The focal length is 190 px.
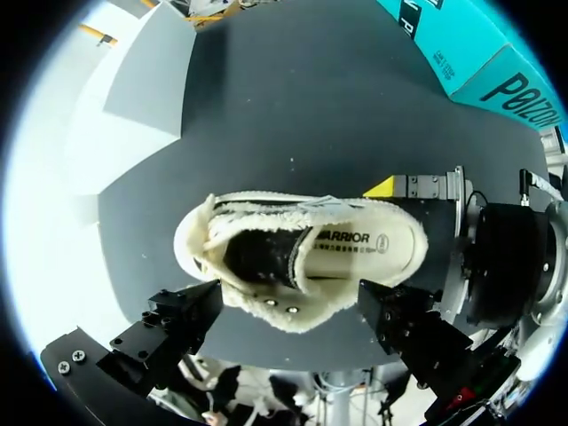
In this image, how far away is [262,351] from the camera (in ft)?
0.76

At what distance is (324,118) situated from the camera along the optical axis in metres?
0.19

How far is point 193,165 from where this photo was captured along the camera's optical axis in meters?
0.23

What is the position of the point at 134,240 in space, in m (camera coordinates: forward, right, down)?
(0.271, -0.300, 0.042)

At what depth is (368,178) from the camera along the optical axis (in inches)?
7.35

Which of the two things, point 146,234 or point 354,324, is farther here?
point 146,234

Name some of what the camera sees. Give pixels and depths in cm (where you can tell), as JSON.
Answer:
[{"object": "table", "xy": [293, 106], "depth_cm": 19.6}, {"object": "teal shoebox", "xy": [498, 76]}]

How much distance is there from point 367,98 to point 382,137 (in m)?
0.05

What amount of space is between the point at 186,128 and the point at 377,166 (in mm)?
264

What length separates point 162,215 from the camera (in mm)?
246

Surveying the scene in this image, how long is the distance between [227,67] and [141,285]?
1.415 ft

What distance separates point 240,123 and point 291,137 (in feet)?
0.23

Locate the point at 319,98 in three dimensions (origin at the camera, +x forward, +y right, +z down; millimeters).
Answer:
(189, 37, -142)

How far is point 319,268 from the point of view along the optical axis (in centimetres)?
17.4

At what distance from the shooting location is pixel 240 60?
20.2cm

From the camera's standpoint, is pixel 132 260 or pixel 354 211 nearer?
pixel 354 211

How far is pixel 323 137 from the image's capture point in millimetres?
193

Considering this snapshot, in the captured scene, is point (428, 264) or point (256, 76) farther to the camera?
point (256, 76)
